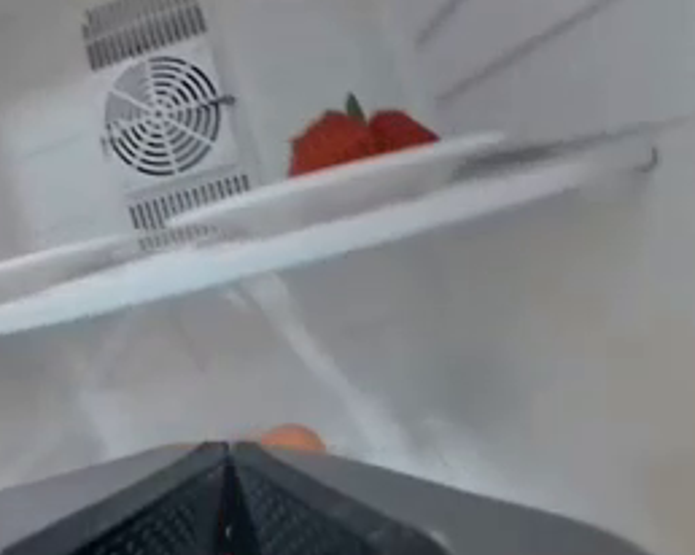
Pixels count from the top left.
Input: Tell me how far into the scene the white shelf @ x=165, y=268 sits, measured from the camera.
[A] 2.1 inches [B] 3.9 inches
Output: B
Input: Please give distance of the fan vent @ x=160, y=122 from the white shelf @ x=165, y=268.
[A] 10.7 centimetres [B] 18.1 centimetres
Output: B
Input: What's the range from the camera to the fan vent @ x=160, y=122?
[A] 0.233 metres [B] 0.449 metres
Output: A
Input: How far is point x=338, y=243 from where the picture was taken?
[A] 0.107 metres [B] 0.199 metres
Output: A
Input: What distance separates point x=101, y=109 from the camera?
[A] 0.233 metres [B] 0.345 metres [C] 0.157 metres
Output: A
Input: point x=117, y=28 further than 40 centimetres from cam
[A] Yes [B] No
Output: B
